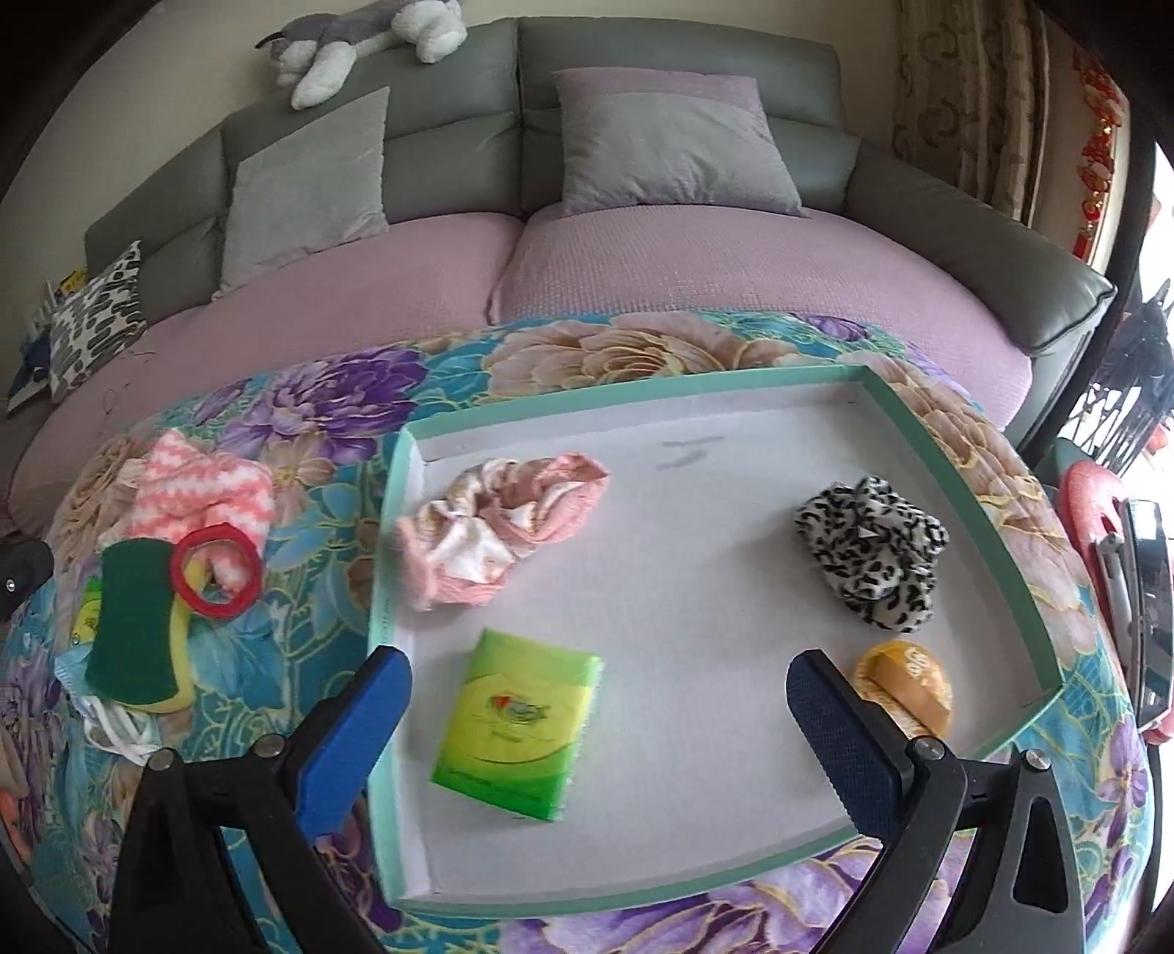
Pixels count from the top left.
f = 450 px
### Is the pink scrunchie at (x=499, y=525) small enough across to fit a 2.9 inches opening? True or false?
True

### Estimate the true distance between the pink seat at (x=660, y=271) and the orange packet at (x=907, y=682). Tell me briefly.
Approximately 17.2 inches.

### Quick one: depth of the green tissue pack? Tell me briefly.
Depth: 5.5 inches.

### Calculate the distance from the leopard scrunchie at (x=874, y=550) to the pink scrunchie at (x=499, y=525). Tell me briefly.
Best guess: 6.3 inches.

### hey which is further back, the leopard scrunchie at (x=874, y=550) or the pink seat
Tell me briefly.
The pink seat.

